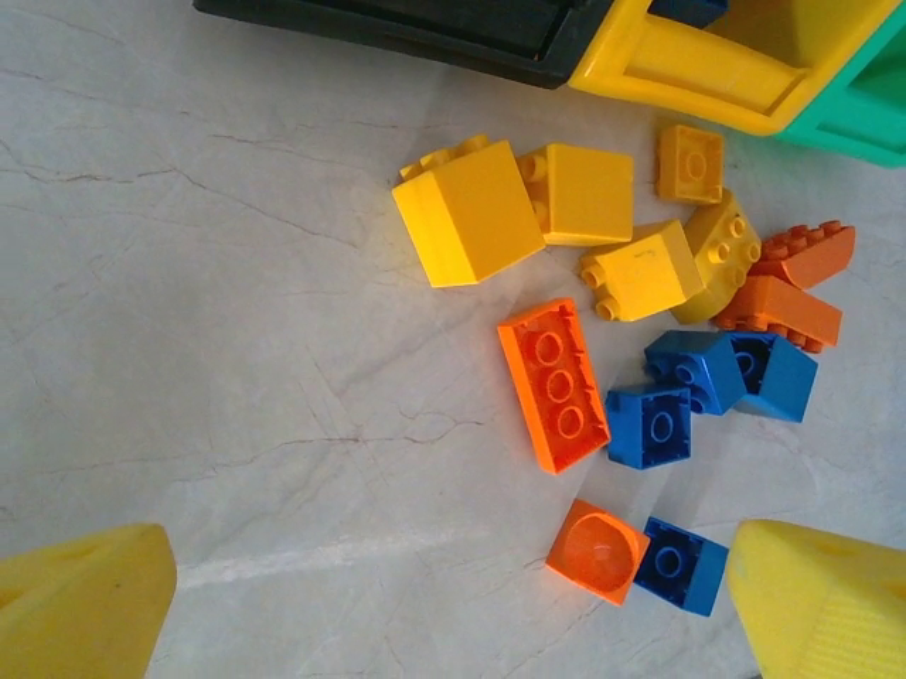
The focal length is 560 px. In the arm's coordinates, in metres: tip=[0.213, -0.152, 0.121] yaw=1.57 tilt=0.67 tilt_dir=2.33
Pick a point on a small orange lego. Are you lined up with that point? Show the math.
Small orange lego: pixel (769, 304)
Spot straight below the gripper: (290, 446)
Gap right in the picture ≈ 0.207 m
Gap up in the picture ≈ 0.049 m
Picture right, in the arm's axes = (cos(yaw), sin(yaw)) = (cos(1.57), sin(1.57)) = (0.001, 1.000)
Picture up, in the arm's axes = (-sin(yaw), cos(yaw)) = (-1.000, 0.001)
Move = gap right × picture right + gap up × picture up = 0.207 × (0.001, 1.000) + 0.049 × (-1.000, 0.001) = (-0.049, 0.207) m
New position = tip + move = (0.213, -0.152) + (-0.049, 0.207) = (0.164, 0.055) m
Distance to move = √((-0.049)² + 0.207²) = 0.213 m
Lined up (within 0.02 m)? 0.213 ≥ 0.02, so no
